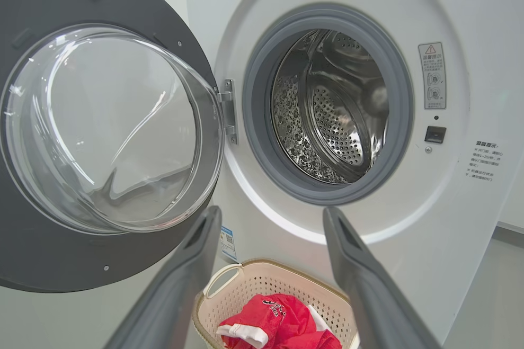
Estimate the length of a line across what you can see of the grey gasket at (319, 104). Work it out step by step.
Actual size: about 30.2 cm
Edge pixels: (244, 120), (412, 86)
Size in pixels = sqrt((412 - 244)^2 + (120 - 86)^2) = 171 px
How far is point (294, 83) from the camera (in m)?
0.47
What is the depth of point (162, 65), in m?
0.38
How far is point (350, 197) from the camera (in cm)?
47.4
